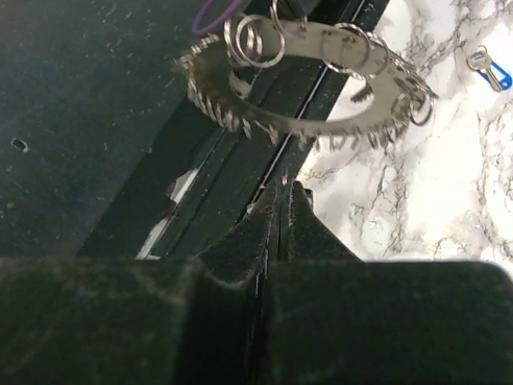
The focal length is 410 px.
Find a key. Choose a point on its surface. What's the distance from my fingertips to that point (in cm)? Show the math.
Where the fingertips would meet: at (286, 192), depth ≈ 14.9 cm
Key: at (480, 62), depth ≈ 45.6 cm
Forward = object depth - fingertip depth = 45.6 - 14.9 = 30.7 cm
Right of the fingertips ≈ 20.4 cm
Down from the fingertips ≈ -10.4 cm
Distance = sqrt(forward^2 + right^2 + down^2) = sqrt(30.7^2 + 20.4^2 + (-10.4)^2) = 38.3 cm
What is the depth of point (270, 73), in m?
0.464
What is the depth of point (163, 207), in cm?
39.7
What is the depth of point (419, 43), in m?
0.474
